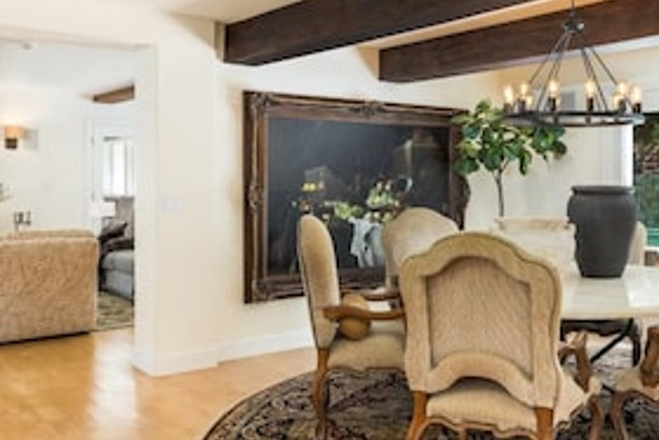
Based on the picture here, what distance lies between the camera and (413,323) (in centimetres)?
276

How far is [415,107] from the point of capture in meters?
6.23

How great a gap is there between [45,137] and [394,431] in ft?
26.0

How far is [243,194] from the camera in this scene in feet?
18.1

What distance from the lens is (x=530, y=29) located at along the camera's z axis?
4.85 metres

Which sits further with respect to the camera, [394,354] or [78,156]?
[78,156]

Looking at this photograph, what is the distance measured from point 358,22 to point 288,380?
2.31 meters

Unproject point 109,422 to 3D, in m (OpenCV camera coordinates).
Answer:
(-1.12, 1.07, 4.09)

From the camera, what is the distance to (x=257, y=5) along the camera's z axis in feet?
15.4

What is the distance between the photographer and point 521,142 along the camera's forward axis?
5804 millimetres

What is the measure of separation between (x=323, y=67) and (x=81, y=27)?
6.03ft

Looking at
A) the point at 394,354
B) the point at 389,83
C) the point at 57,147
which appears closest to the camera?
the point at 394,354

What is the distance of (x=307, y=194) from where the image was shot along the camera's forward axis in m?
5.79

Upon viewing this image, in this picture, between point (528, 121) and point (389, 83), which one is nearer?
point (528, 121)

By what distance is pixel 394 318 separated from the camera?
342 cm

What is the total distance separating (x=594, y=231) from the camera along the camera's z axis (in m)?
3.61

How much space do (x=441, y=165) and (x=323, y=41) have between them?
244cm

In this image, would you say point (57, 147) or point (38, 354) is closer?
point (38, 354)

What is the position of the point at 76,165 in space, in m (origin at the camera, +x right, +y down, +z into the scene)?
(-3.28, -0.73, 10.40)

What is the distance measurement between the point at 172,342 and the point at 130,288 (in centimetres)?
310

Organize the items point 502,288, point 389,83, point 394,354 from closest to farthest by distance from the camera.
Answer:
point 502,288 → point 394,354 → point 389,83

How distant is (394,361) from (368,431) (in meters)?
0.48

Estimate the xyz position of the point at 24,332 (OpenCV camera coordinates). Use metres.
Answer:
(-2.33, 0.89, 6.18)
